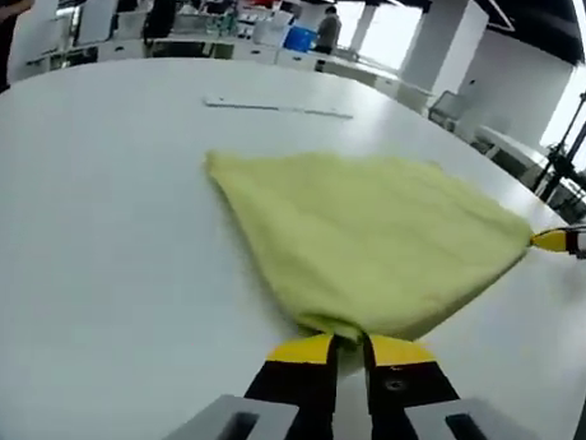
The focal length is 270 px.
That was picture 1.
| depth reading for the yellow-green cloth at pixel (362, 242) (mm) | 198 |
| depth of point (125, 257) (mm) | 147 |
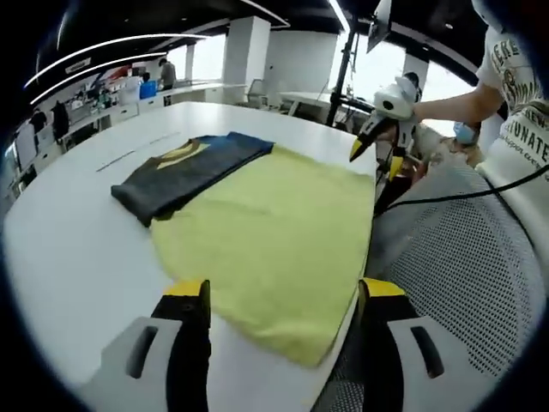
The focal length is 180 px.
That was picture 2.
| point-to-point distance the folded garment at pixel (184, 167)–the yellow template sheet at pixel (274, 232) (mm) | 218 |
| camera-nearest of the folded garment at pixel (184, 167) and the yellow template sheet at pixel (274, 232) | yellow template sheet |
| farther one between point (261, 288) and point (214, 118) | point (214, 118) |
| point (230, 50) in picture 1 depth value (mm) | 1957 |
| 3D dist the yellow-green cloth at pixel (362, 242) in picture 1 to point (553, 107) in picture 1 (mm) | 5118 |
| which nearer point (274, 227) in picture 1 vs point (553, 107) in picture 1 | point (274, 227) in picture 1 |
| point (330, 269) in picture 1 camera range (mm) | 163 |
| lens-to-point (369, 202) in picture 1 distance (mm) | 249 |
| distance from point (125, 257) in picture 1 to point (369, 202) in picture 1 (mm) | 210 |
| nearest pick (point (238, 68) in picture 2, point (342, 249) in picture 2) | point (342, 249) in picture 2 |
